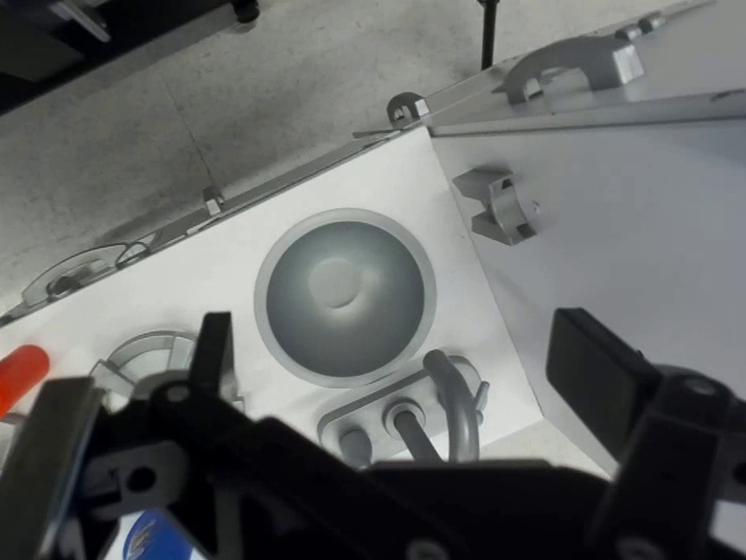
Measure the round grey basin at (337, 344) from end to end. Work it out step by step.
Physical span ≈ 16.6 cm
Endpoints: (280, 364), (410, 233)
Span in pixels = √((410 − 280)² + (364 − 233)²) = 185 px
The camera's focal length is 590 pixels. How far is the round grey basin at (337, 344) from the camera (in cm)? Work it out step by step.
Depth = focal length × physical span / span in pixels = 590 × 16.6 / 185 = 52.9 cm
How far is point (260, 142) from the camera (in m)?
0.95
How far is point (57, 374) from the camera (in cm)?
53.6
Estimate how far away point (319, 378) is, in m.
0.54
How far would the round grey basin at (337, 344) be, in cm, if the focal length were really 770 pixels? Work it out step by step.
Depth = focal length × physical span / span in pixels = 770 × 16.6 / 185 = 69.1 cm
